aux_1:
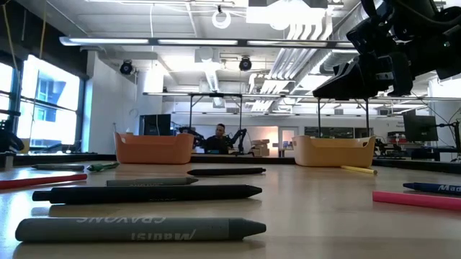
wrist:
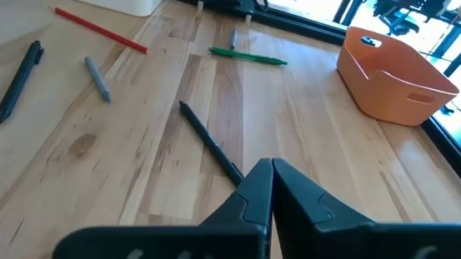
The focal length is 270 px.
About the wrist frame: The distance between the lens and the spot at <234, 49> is 477 mm.
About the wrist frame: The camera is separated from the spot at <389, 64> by 527 mm.
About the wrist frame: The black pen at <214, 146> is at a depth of 284 mm.
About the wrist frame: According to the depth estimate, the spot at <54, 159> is 239 mm from the camera.
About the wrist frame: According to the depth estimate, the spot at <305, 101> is 406 mm from the camera.
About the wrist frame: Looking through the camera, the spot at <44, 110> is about 275 mm away.
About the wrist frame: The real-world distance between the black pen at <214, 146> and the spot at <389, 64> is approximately 445 mm.
